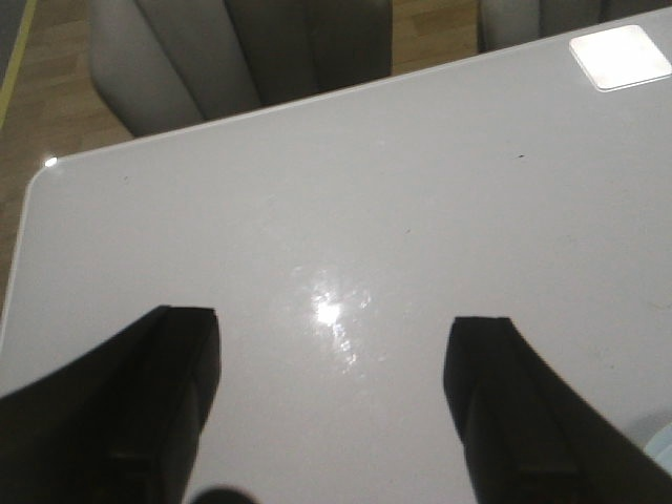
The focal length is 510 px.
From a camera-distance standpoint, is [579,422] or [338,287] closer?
[579,422]

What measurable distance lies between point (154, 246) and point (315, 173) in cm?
20.9

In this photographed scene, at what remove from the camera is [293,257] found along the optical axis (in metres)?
0.571

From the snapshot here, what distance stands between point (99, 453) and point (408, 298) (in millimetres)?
462

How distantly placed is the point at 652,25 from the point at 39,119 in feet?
6.789

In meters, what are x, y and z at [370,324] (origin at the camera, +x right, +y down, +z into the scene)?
(0.033, 0.096, 0.514)

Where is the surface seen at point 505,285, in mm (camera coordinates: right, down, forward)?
(168, 56, 514)

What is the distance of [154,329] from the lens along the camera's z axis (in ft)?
0.331

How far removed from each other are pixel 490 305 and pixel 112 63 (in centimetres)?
64.3

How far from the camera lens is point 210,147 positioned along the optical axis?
683 millimetres

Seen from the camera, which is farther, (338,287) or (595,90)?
(595,90)

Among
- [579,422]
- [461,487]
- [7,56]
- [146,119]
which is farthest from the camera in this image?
[7,56]

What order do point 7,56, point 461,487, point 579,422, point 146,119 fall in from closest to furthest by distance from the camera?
point 579,422
point 461,487
point 146,119
point 7,56

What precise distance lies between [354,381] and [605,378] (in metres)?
0.220

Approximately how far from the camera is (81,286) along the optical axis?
595mm

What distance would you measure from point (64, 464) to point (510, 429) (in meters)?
0.062

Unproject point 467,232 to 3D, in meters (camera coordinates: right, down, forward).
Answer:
(0.140, 0.004, 0.553)

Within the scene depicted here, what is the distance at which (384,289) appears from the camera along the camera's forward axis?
533mm

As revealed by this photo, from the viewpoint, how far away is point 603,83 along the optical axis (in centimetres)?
63.5

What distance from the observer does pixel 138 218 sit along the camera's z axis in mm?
637

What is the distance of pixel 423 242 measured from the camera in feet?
1.822

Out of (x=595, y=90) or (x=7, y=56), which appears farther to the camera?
(x=7, y=56)

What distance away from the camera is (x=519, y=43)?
76.1 centimetres
